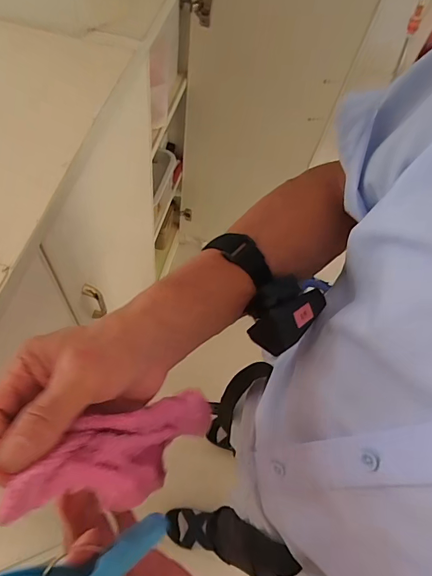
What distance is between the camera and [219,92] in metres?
1.050

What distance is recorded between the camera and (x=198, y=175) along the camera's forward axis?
4.282 ft

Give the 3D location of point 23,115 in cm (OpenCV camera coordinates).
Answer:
(-31.1, -27.6, 62.8)

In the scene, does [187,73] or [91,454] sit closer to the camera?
[91,454]

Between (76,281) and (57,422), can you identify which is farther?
(76,281)

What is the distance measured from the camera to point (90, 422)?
234 millimetres

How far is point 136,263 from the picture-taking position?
37.44 inches

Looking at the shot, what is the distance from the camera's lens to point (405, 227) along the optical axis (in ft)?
0.805

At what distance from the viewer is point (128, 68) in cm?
58.3

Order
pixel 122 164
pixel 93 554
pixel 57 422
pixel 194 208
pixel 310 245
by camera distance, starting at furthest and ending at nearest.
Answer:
pixel 194 208, pixel 122 164, pixel 310 245, pixel 93 554, pixel 57 422

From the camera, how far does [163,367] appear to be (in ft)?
0.885

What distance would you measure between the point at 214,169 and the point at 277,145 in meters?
0.202

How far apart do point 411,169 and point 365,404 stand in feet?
0.473

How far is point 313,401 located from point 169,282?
0.432 feet

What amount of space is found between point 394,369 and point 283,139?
3.603ft

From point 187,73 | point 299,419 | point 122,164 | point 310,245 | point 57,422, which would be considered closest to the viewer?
point 57,422

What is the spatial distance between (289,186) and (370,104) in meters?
0.087

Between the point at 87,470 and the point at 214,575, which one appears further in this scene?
the point at 214,575

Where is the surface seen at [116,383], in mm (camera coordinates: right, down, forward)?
(-59, 56, 232)

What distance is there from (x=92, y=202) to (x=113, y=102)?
211 mm

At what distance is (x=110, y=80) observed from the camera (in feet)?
1.972

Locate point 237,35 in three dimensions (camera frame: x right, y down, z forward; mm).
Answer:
(42, -566, 925)

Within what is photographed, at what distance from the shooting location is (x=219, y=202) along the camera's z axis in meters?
1.410
